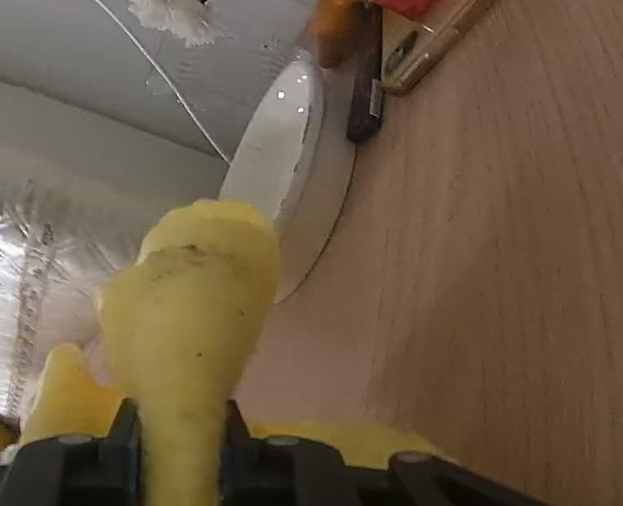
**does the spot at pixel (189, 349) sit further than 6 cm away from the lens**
Yes.

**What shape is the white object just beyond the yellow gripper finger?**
Rounded, like a disc

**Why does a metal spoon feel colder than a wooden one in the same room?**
Metal conducts heat away from your hand faster than wood does.

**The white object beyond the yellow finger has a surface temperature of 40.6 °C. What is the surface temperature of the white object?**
40.6 °C

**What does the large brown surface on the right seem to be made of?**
It seems to be made of wood or a wood-look laminate.

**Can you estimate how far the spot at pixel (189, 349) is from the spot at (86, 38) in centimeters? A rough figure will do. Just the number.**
44

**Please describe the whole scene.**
The view is tilted, with yellow finger-like parts and a black mount in the foreground. A broad brown surface fills the right side, with a white object and a few dark, orange and red items further away. The left side shows grey and shiny silvery areas.

